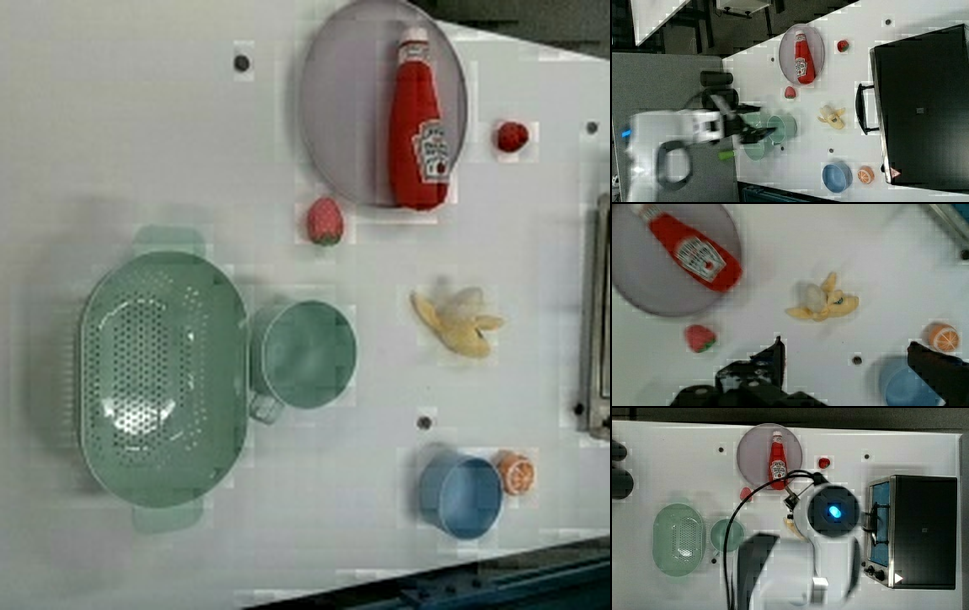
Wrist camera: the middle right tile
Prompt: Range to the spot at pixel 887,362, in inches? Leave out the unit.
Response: 18.6

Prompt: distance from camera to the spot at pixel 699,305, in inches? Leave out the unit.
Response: 17.8

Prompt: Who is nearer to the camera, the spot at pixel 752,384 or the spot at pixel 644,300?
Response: spot at pixel 752,384

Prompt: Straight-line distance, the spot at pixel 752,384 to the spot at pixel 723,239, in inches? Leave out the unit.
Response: 15.1

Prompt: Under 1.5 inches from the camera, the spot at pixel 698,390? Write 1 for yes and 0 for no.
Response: 0

